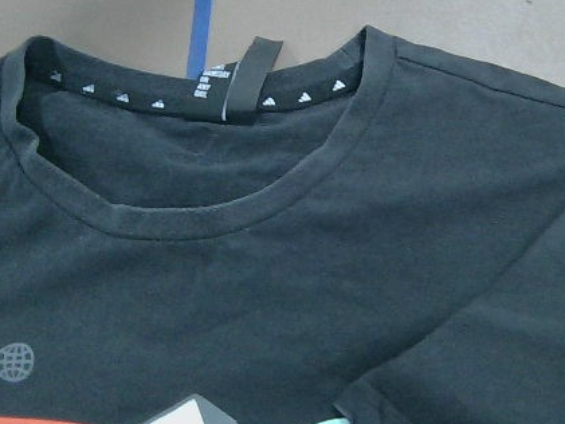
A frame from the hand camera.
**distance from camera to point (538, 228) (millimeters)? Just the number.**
292

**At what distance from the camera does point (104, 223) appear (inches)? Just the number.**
12.1

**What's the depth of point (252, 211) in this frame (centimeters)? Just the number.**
30.5

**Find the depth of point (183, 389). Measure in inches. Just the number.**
10.9

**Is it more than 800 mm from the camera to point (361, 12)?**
Nope.

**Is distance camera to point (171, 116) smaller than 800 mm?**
Yep.

